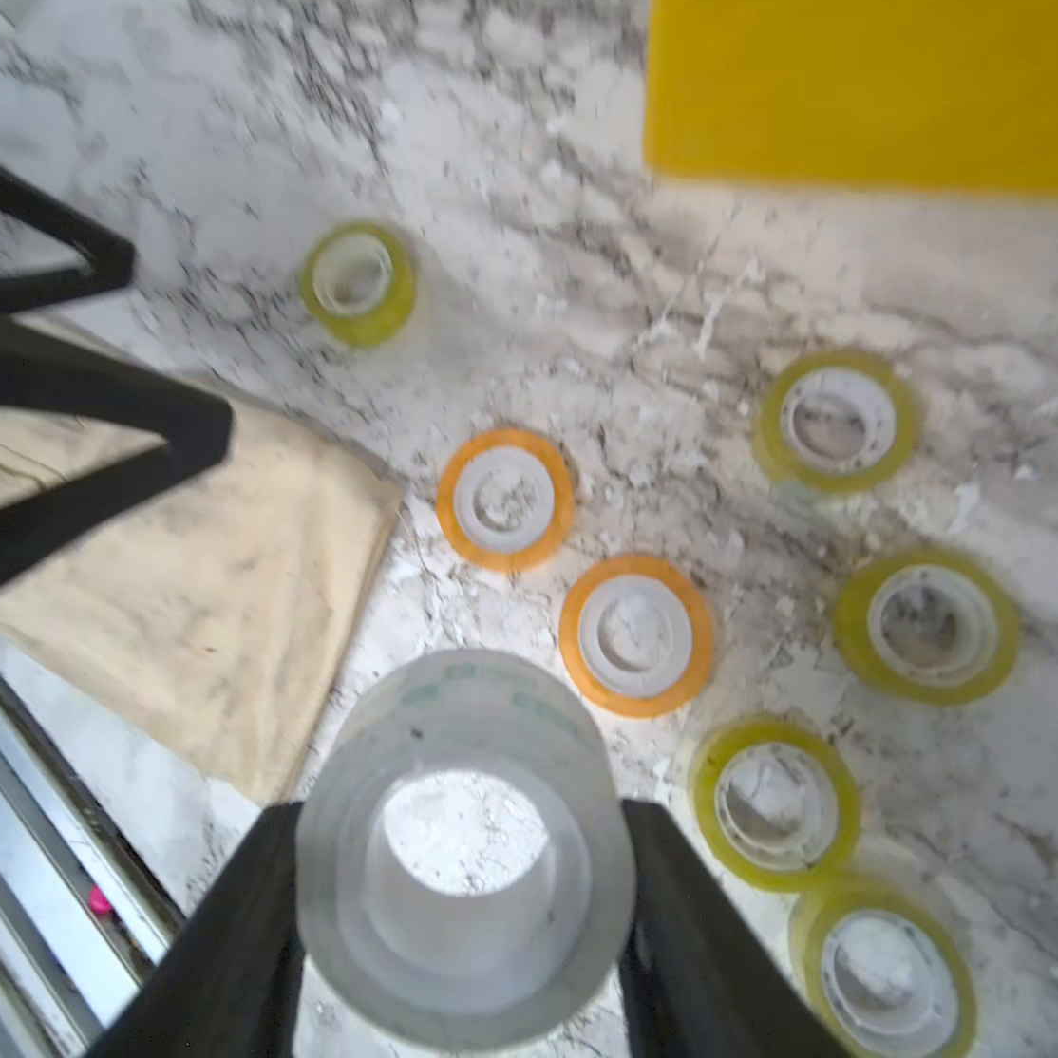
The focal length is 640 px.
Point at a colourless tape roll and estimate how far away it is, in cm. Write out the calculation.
Location: (462, 972)
Edges: (296, 850), (632, 850)
Size in the image = 632 - 296 = 336 px
Actual size ~ 4.3 cm
Depth = focal length * actual size / size in the image = 640 * 4.3 / 336 = 8.2 cm
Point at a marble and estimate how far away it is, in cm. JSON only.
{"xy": [260, 78], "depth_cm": 32.9}
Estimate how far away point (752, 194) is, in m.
0.260
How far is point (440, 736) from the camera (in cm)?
8.3
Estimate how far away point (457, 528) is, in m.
0.251
